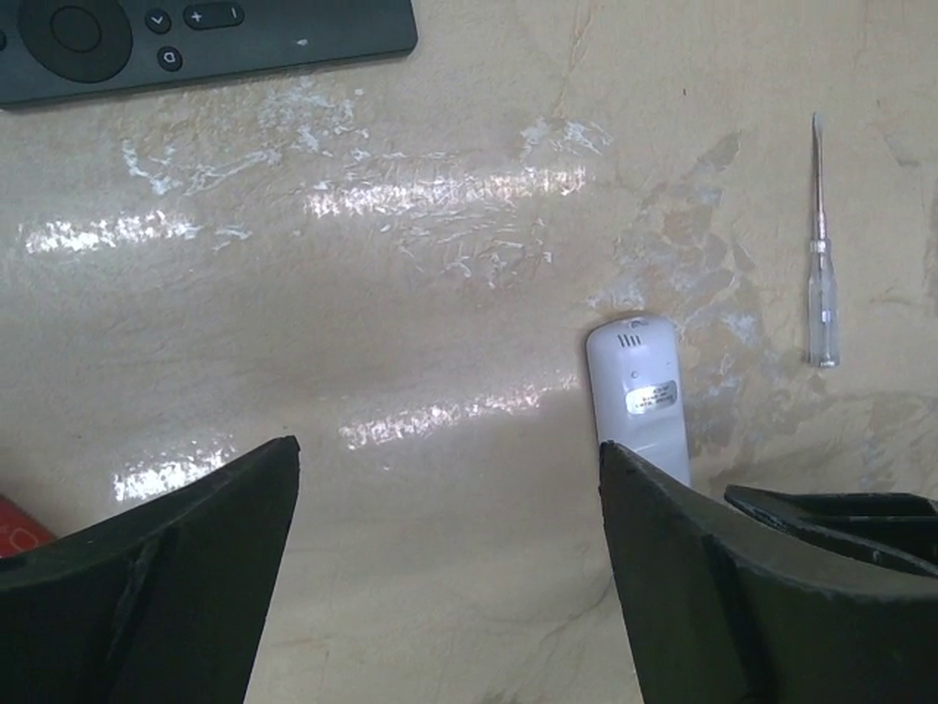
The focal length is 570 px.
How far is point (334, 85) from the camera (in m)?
0.226
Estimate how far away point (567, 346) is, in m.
0.275
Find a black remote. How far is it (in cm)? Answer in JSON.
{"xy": [66, 50], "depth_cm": 18.8}
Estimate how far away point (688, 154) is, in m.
0.280
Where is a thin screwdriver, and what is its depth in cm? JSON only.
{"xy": [822, 285], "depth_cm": 31.1}
